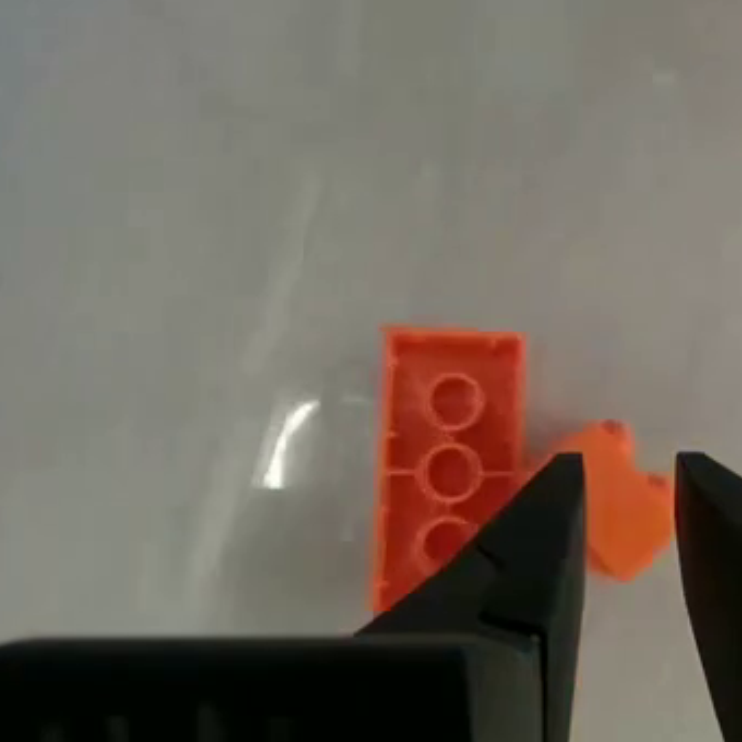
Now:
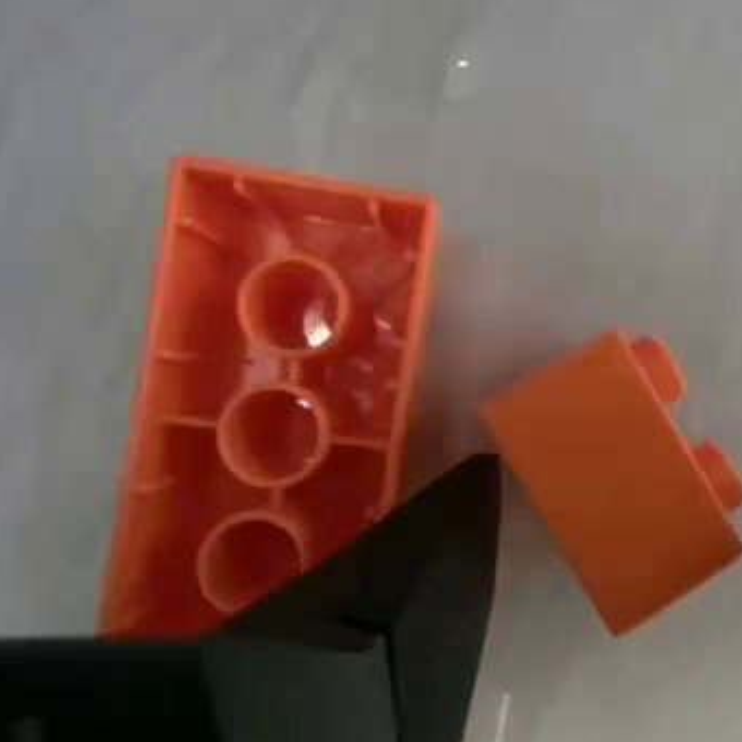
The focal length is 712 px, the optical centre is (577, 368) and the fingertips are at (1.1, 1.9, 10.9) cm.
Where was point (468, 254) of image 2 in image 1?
[542, 364]
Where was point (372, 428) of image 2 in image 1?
[502, 464]
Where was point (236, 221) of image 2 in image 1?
[418, 357]
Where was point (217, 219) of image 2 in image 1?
[408, 357]
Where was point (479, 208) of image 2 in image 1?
[543, 337]
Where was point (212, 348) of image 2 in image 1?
[413, 428]
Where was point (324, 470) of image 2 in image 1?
[479, 490]
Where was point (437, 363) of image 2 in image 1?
[530, 428]
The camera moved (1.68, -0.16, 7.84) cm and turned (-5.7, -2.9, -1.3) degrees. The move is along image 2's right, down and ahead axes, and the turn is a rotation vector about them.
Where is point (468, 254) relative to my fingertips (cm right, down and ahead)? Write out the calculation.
Match in image 1: (542, 364)
Lens distortion: small
Without the rotation = (542, 364) rotated by (5.7, 2.9, 1.3) degrees = (579, 293)
Shift in x = 579 − 468 = 111 px
Pixels from centre = 579 − 577 = 2 px
Depth = (focal length × move right − pixels from centre × move ahead) ÷ shift = (712 × 1.68 − 2 × 7.84) ÷ 111 = (1196.16 − 15.68) ÷ 111 = 1180.48 ÷ 111 = 10.6 cm
Right of the camera = (x − centre x) × depth ÷ focal length = (468 − 577) × 10.6 ÷ 712 = -1.6 cm
Down from the camera = (y − centre y) × depth ÷ focal length = (254 − 368) × 10.6 ÷ 712 = -1.7 cm
Offset = (right, down, depth) − fingertips = (-1.6, -1.7, 10.6) − (1.1, 1.9, 10.9) = (-2.7, -3.6, -0.3) cm
Is that point where the fingertips would close? no
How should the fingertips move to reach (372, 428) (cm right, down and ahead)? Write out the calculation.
Match in image 1: (502, 464)
Lens distortion: small
Without the rotation = (502, 464) rotated by (5.7, 2.9, 1.3) degrees = (537, 391)
Shift in x = 537 − 372 = 165 px
Pixels from centre = 537 − 577 = -40 px
Depth = (focal length × move right − pixels from centre × move ahead) ÷ shift = (712 × 1.68 − (-40) × 7.84) ÷ 165 = (1196.16 − (-313.6)) ÷ 165 = 1509.76 ÷ 165 = 9.2 cm
Right of the camera = (x − centre x) × depth ÷ focal length = (372 − 577) × 9.2 ÷ 712 = -2.6 cm
Down from the camera = (y − centre y) × depth ÷ focal length = (428 − 368) × 9.2 ÷ 712 = 0.8 cm
Offset = (right, down, depth) − fingertips = (-2.6, 0.8, 9.2) − (1.1, 1.9, 10.9) = (-3.7, -1.1, -1.7) cm
Is that point where the fingertips would close? maybe
